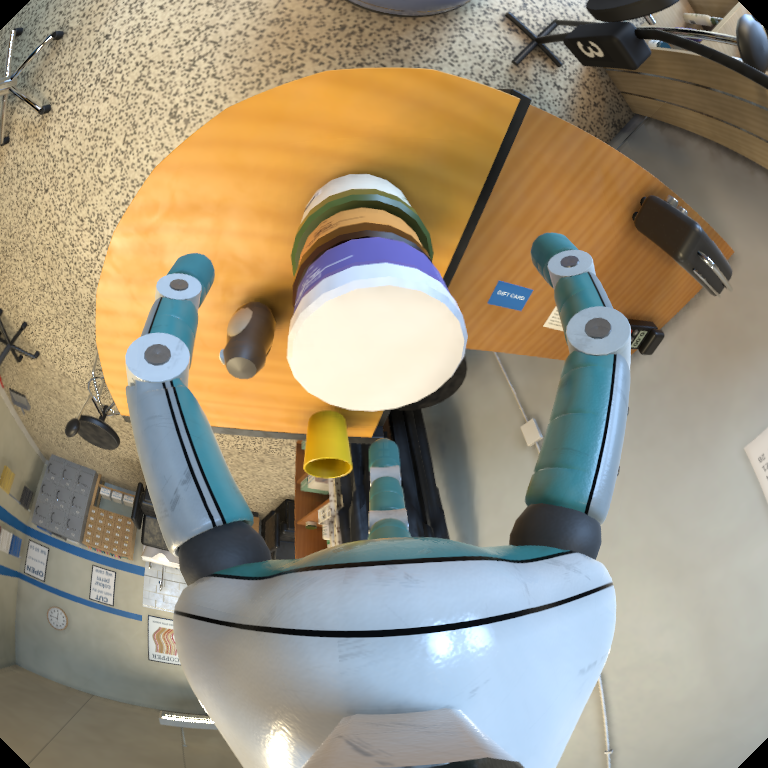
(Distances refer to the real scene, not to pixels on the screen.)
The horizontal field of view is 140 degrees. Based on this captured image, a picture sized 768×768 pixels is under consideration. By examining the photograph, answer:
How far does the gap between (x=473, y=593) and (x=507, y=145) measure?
284mm

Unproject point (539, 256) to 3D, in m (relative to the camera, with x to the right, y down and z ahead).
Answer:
(0.057, -0.047, 0.099)

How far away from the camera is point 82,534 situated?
84.01 inches

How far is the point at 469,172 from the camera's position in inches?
7.57

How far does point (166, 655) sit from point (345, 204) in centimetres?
457.6

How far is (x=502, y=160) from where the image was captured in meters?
0.200

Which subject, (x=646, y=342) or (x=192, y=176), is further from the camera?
(x=646, y=342)

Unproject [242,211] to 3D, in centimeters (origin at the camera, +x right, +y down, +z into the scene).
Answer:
(-10.6, -12.9, 19.5)

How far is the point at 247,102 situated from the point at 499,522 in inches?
48.12

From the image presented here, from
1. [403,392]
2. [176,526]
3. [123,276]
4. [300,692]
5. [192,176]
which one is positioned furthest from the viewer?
[123,276]

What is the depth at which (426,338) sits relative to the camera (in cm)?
11.9

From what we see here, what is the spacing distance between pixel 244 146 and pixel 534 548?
0.252 meters

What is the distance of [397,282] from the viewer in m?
0.100

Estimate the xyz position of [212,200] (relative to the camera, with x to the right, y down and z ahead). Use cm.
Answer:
(-12.8, -13.7, 18.2)

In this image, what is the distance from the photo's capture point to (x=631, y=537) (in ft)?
1.980

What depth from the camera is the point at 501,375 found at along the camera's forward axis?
1.216 meters

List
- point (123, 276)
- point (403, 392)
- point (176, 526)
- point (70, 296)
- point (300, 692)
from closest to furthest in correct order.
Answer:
1. point (300, 692)
2. point (176, 526)
3. point (403, 392)
4. point (123, 276)
5. point (70, 296)

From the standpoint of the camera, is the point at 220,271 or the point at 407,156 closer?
the point at 407,156

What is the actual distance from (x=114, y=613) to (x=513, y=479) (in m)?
4.452

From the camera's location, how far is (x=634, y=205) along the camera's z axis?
396 mm

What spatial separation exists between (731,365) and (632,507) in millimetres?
487

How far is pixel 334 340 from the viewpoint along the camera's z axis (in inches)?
4.50

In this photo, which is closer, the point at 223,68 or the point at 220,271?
the point at 220,271
